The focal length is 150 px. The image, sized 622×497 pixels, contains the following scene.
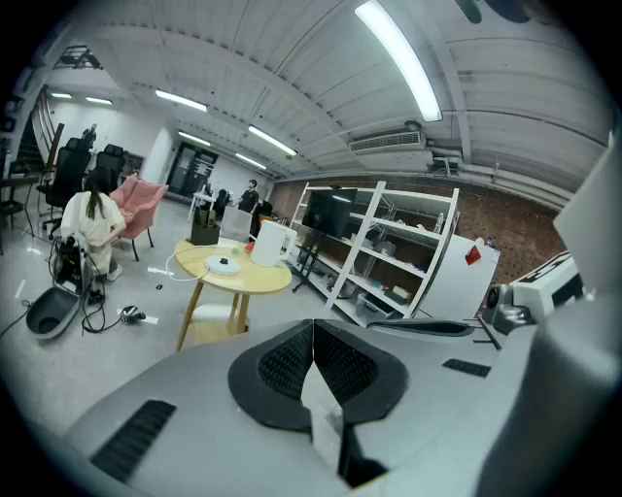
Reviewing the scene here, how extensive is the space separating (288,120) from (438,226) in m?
3.215

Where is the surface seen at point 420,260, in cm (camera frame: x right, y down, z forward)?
(156.7, 19.9, 180.5)

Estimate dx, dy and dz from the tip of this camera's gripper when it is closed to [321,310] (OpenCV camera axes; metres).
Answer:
(0.139, 0.829, 1.826)

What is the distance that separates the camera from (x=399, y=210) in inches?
85.19

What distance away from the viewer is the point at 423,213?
1.808 meters

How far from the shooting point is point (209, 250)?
2.053ft

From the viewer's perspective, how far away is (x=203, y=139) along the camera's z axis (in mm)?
3662

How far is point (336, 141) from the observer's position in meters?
2.626

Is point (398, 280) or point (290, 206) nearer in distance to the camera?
point (398, 280)

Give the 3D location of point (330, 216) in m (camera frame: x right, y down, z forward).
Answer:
(0.299, -0.441, 2.117)

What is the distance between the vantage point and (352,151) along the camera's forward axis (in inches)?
91.53

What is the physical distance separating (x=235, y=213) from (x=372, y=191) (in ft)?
6.672

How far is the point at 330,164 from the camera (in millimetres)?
3832

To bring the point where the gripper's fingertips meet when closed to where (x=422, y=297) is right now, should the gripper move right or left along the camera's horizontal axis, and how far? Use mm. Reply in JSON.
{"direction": "right", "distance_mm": 1162}

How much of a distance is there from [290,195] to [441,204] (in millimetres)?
4865

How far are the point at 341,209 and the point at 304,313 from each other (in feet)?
4.761

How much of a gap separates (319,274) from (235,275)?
2419mm

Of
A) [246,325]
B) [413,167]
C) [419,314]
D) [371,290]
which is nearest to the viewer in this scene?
[246,325]

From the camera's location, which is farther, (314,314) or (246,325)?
(314,314)

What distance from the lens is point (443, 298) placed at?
1.062m

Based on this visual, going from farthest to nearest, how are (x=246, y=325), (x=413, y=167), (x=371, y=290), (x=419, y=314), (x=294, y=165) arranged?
(x=294, y=165)
(x=413, y=167)
(x=371, y=290)
(x=419, y=314)
(x=246, y=325)

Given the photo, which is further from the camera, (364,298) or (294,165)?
(294,165)

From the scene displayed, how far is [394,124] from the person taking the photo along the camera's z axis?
5.206 feet

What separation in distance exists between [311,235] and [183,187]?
5800 mm

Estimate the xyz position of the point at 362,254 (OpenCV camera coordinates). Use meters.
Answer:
(0.932, 0.143, 2.520)

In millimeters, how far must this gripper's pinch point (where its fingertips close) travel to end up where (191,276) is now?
511

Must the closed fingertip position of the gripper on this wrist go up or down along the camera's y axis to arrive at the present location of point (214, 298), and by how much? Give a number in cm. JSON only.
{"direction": "down", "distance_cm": 46.7}
